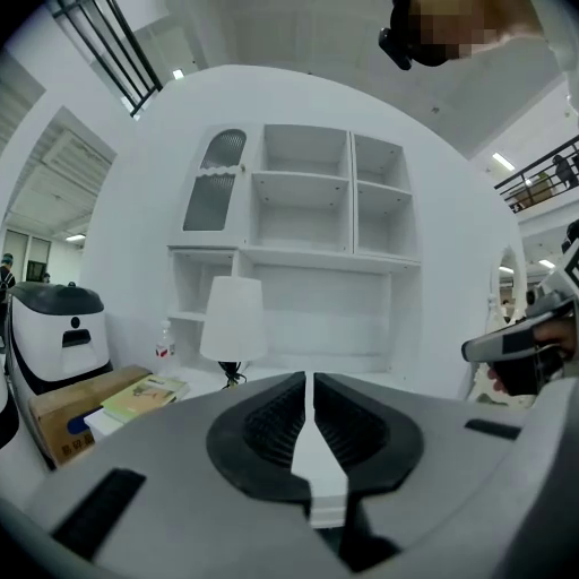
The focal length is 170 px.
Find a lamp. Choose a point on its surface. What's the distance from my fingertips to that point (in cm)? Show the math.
Where the fingertips would meet: at (322, 367), depth ~ 11.0 cm
Lamp: at (233, 320), depth ~ 33.1 cm
Forward = object depth - fingertip depth = 33.1 - 11.0 = 22.1 cm
Right of the fingertips ~ -16.6 cm
Down from the fingertips ~ 1.2 cm
Straight-line distance = sqrt(forward**2 + right**2 + down**2) = sqrt(22.1**2 + (-16.6)**2 + 1.2**2) = 27.7 cm
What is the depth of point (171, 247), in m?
0.542
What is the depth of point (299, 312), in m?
0.811
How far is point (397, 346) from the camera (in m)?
0.740
